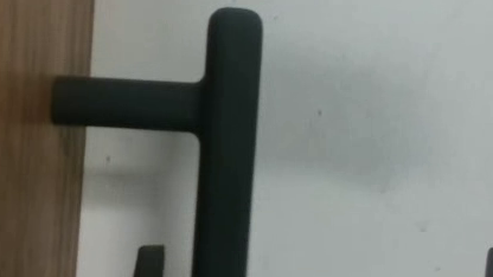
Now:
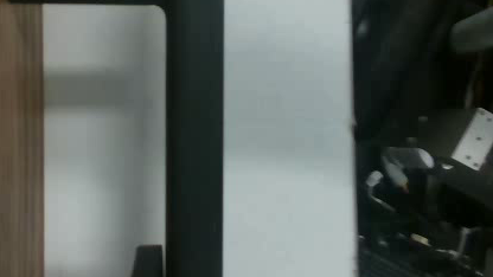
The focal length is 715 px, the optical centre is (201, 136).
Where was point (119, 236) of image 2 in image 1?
out of view
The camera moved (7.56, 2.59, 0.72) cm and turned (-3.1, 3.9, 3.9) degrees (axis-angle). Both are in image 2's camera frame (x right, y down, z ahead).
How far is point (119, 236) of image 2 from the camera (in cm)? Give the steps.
Same point in image 1: out of view, so can't triangulate
Depth by eye ≈ 26.4 cm
